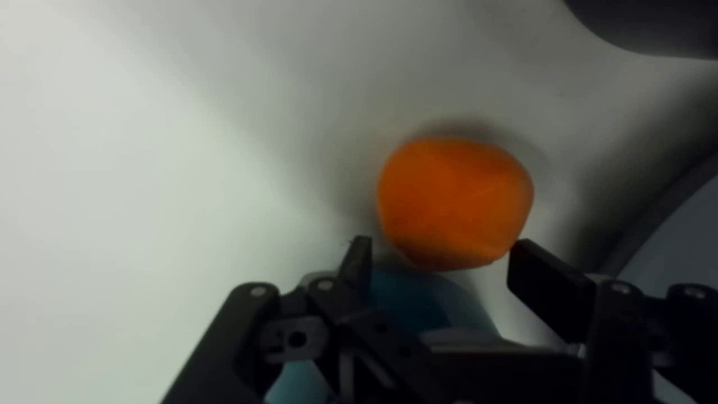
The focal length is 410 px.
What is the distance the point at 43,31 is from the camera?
157 millimetres

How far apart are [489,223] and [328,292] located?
6.7cm

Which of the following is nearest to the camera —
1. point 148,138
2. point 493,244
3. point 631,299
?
point 631,299

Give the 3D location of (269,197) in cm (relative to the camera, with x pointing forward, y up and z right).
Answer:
(18.7, 0.3, -4.2)

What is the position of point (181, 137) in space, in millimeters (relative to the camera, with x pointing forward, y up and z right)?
(175, 28, -76)

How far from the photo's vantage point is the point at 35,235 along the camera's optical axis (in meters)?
0.189

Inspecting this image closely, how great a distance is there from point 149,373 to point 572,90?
0.253 metres

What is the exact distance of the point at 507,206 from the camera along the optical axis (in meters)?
0.149

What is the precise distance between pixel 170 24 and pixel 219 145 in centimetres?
4.9

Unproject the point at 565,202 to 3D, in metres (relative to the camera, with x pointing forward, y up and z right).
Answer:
(0.194, 0.001, 0.096)

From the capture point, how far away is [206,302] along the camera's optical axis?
0.680 feet

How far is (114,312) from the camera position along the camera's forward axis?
0.207m

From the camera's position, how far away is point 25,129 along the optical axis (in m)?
0.171

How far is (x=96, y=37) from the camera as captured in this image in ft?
0.522

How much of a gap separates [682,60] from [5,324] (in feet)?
1.101

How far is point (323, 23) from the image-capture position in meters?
0.161

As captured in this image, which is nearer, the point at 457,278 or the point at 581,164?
the point at 581,164

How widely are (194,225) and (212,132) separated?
4.6 cm

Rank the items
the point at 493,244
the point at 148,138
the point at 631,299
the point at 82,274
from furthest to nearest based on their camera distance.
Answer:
the point at 82,274 → the point at 148,138 → the point at 493,244 → the point at 631,299

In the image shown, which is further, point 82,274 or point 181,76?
point 82,274

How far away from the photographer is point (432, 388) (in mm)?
74

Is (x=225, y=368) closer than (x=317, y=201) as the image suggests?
Yes

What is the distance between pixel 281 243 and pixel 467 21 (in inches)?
4.95
